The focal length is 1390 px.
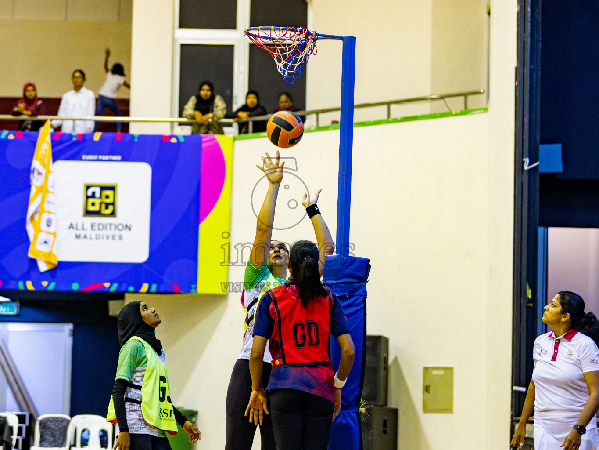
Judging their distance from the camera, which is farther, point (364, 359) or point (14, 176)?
point (14, 176)

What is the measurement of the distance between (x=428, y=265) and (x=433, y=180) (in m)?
0.91

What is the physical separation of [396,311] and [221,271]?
9.90 ft

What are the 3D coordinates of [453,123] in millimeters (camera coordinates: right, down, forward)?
(1634, -1070, 14709)

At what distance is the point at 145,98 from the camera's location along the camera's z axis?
20.2 meters

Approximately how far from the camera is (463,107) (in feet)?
59.9

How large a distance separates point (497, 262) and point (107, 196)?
605cm

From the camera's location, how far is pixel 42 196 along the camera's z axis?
1738 cm

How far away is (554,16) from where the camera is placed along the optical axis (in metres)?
13.4

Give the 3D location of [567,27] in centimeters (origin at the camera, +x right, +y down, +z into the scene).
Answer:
(258, -190, 1340)

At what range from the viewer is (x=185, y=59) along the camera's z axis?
20955 millimetres

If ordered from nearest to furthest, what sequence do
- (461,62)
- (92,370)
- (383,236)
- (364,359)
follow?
(364,359) → (383,236) → (461,62) → (92,370)

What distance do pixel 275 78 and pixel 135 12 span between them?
2299mm

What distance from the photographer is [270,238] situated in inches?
335

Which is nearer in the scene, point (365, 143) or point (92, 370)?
point (365, 143)

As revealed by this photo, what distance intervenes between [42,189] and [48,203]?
20 centimetres

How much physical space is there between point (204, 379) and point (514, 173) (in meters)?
6.43

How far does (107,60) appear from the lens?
79.5 feet

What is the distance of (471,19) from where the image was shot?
724 inches

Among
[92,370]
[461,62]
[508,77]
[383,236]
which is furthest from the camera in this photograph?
[92,370]

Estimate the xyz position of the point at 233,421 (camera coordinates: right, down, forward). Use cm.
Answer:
(-40, 121, 854)

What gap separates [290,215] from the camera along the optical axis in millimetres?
16593

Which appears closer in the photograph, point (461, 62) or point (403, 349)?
point (403, 349)
